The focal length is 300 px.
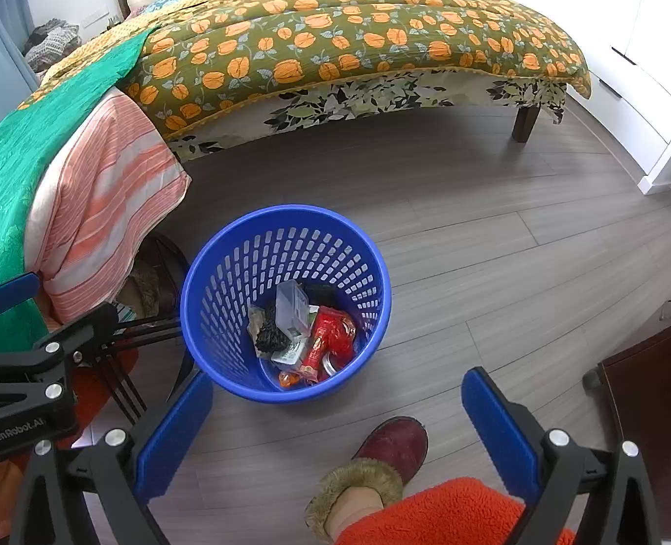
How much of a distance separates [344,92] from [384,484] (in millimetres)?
736

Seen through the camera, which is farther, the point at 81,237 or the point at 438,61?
the point at 438,61

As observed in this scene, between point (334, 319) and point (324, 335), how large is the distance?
0.034 m

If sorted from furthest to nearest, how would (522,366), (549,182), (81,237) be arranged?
(549,182) → (522,366) → (81,237)

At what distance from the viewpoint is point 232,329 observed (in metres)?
0.460

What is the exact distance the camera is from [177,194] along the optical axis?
1.624 feet

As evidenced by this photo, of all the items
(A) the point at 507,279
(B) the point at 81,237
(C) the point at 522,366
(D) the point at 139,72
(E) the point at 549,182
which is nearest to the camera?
(B) the point at 81,237

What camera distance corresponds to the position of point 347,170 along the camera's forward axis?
30.90 inches

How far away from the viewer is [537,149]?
84.7 centimetres

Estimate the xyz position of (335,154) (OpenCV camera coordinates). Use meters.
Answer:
(-0.001, -0.337, 0.819)

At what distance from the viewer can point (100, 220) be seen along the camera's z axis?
0.261 m

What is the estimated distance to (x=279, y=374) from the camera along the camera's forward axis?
1.641 ft

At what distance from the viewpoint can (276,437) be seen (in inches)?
19.10

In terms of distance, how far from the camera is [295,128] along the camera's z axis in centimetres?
64.6

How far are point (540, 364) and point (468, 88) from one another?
2.239 ft

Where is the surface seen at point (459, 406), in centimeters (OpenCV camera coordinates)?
(23.2, 24.6, 48.6)

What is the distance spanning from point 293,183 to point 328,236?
41.4 cm

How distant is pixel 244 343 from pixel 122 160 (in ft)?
1.162

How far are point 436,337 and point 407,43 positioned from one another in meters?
0.572

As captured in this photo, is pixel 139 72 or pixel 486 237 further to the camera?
pixel 486 237

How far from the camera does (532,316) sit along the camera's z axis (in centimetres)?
55.6

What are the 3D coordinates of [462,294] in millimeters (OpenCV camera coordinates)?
(267, 44, 592)
